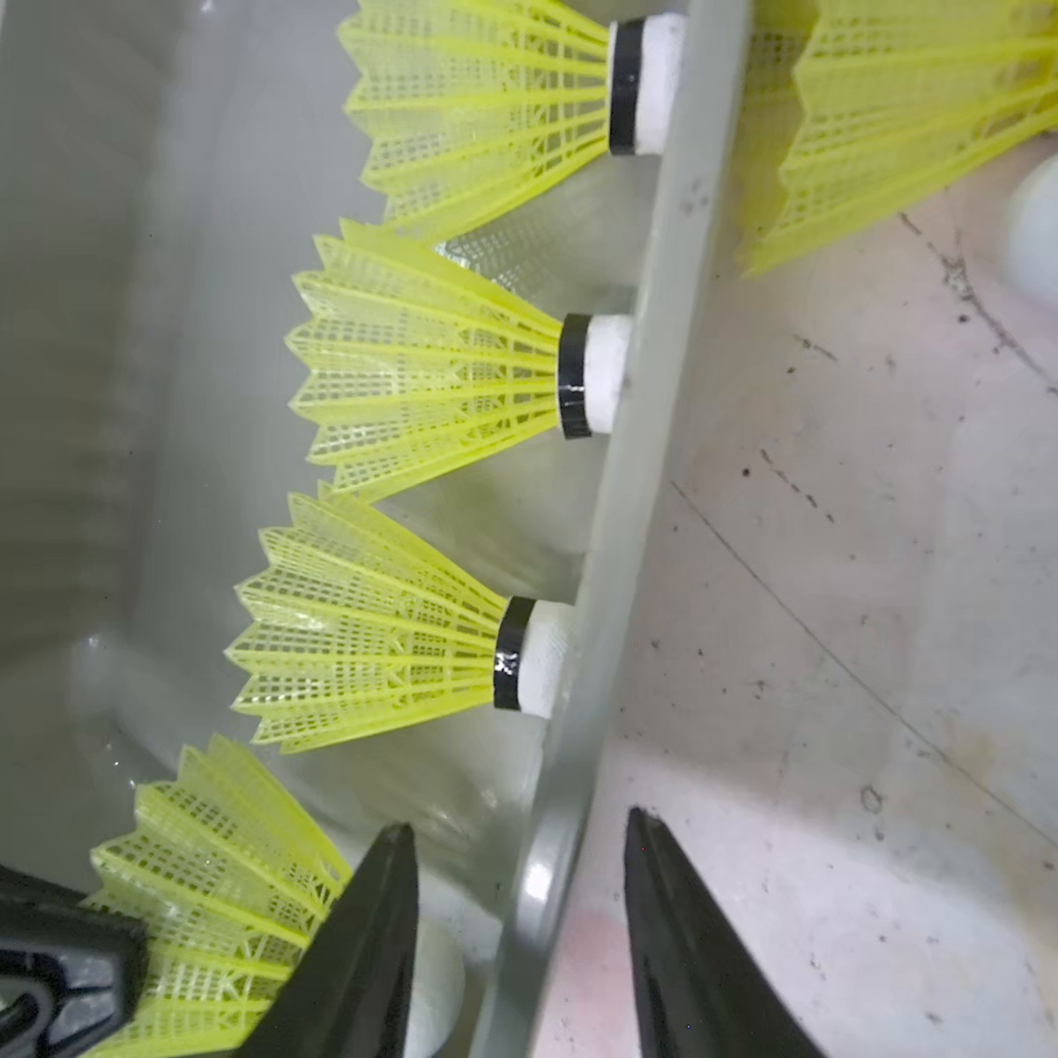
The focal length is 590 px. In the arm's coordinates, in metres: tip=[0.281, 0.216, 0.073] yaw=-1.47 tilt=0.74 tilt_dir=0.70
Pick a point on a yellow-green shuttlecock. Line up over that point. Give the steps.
Yellow-green shuttlecock: pixel (377, 644)
Where the gripper would land: (517, 855)
Offset right in the picture ≈ -0.042 m
Offset up in the picture ≈ 0.029 m
Picture right, in the arm's axes = (cos(yaw), sin(yaw)) = (cos(-1.47), sin(-1.47)) = (0.101, -0.995)
Picture up, in the arm's axes = (-sin(yaw), cos(yaw)) = (0.995, 0.101)
Move = offset right × picture right + offset up × picture up = -0.042 × (0.101, -0.995) + 0.029 × (0.995, 0.101) = (0.025, 0.045) m
Target = tip + move = (0.281, 0.216) + (0.025, 0.045) = (0.306, 0.261) m
Length of the move = √(0.025² + 0.045²) = 0.051 m
Lined up before moving (within 0.02 m)? 0.051 ≥ 0.02, so no
